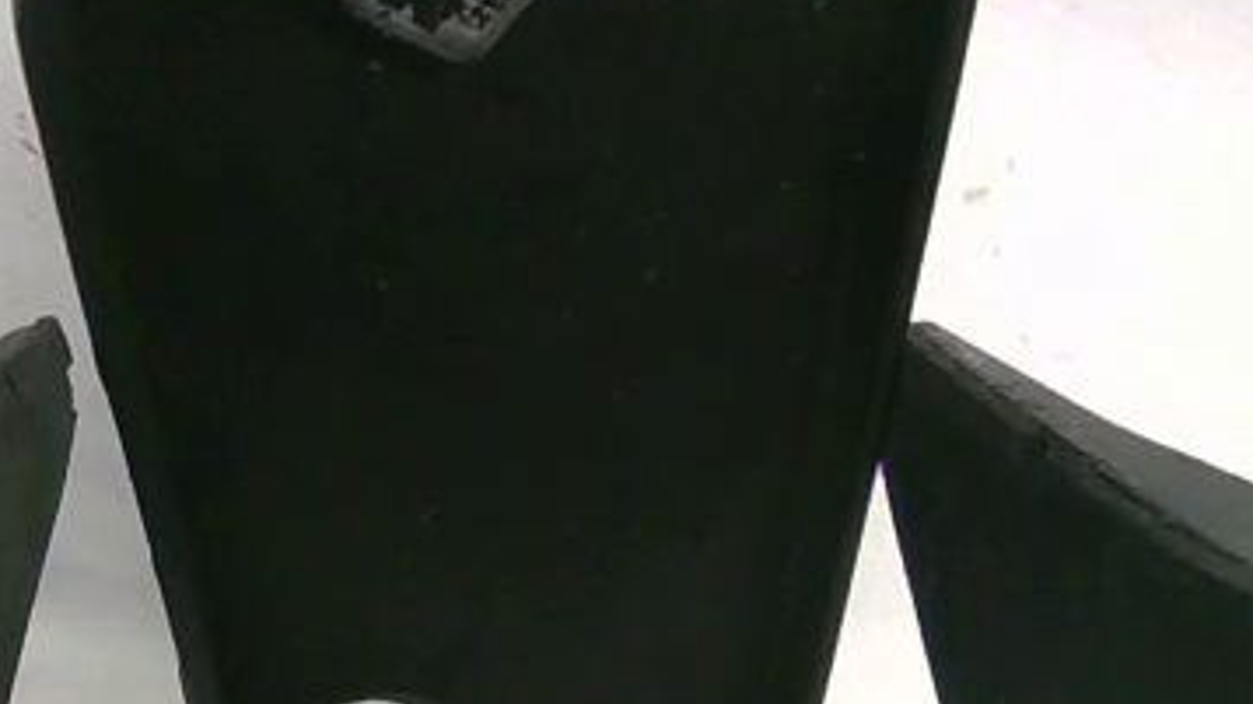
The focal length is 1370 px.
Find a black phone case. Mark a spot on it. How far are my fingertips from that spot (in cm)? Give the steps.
Where the fingertips would meet: at (467, 352), depth ≈ 14.9 cm
Black phone case: at (498, 355), depth ≈ 13.1 cm
Ahead = object depth - fingertip depth = 13.1 - 14.9 = -1.8 cm
Right of the fingertips ≈ 0.3 cm
Down from the fingertips ≈ -0.2 cm
Distance = sqrt(ahead^2 + right^2 + down^2) = sqrt((-1.8)^2 + 0.3^2 + (-0.2)^2) = 1.8 cm
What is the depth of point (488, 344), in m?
0.130
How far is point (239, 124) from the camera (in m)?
0.111
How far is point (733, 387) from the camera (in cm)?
14.1
